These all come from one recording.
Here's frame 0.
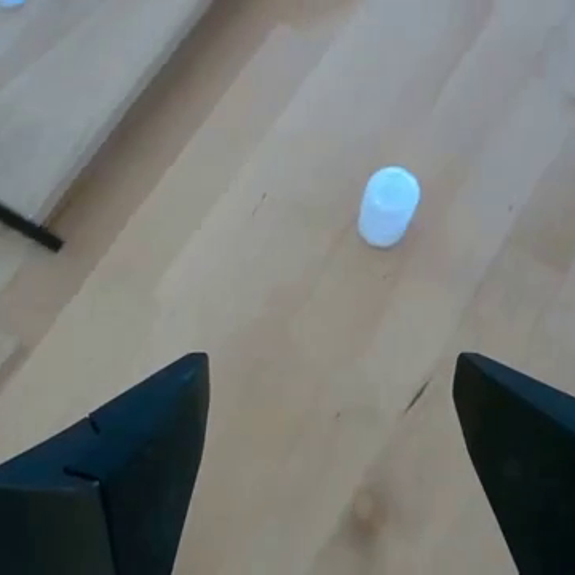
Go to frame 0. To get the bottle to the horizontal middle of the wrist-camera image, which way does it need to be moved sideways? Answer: left
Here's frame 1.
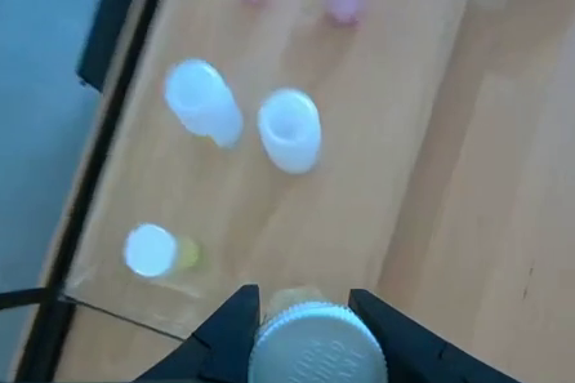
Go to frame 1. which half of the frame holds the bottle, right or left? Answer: left
